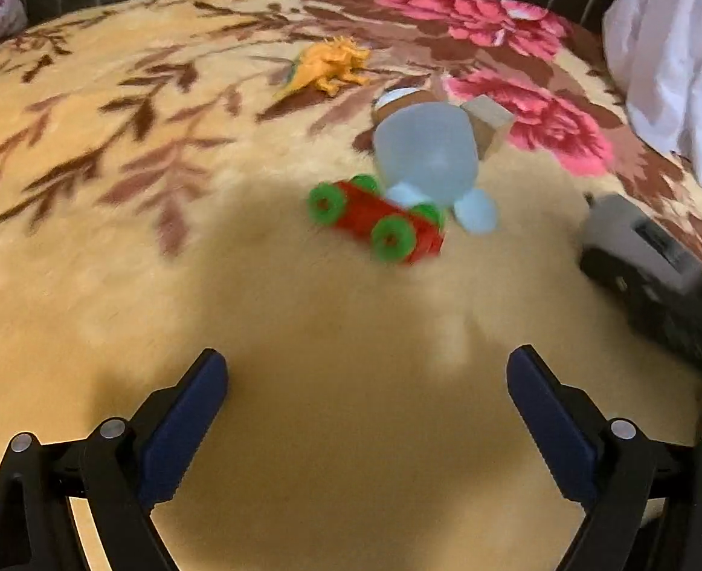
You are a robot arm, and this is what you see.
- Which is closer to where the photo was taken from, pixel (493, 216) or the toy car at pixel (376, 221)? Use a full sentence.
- Between pixel (493, 216) and the toy car at pixel (376, 221), the one closer to the camera is the toy car at pixel (376, 221).
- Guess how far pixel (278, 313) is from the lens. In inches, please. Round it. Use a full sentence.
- From the viewpoint of this photo, pixel (278, 313) is 6 in away.
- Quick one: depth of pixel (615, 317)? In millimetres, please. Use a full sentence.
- Relative to the camera, pixel (615, 317) sits at a depth of 158 mm.
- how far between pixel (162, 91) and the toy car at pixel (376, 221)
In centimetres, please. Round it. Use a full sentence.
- Taking depth into account, pixel (162, 91) and the toy car at pixel (376, 221) are 21 cm apart.
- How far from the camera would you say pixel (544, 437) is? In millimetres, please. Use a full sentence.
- The camera sees pixel (544, 437) at a depth of 83 mm.
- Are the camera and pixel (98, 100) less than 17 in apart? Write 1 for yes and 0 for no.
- 1
